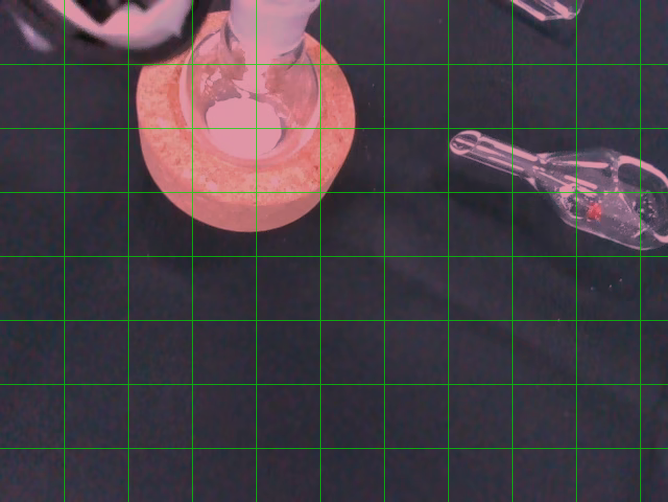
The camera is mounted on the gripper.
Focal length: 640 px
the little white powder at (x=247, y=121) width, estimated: 1.0 inches
